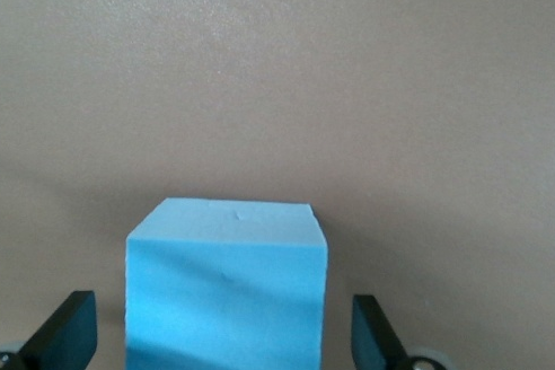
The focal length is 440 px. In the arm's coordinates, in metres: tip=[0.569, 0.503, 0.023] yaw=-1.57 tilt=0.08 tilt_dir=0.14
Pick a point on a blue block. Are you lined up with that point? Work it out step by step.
Blue block: at (226, 311)
Spot straight below the gripper: (227, 302)
Gap right in the image ≈ 0.002 m
Gap up in the image ≈ 0.011 m, after correcting for the viewing angle (in raw pixels, the point is below the landing spot)
Image right, in the arm's axes = (cos(yaw), sin(yaw)) = (cos(-1.57), sin(-1.57)) = (0.001, -1.000)
Image up, in the arm's axes = (-sin(yaw), cos(yaw)) = (1.000, 0.001)
Move = gap right * image right + gap up * image up = 0.002 * (0.001, -1.000) + 0.011 * (1.000, 0.001) = (0.011, -0.002) m
Goal = tip + move = (0.569, 0.503) + (0.011, -0.002) = (0.580, 0.501) m
Length of the move = sqrt(0.011^2 + (-0.002)^2) = 0.011 m
Lined up (within 0.02 m)? 0.011 < 0.02, so yes
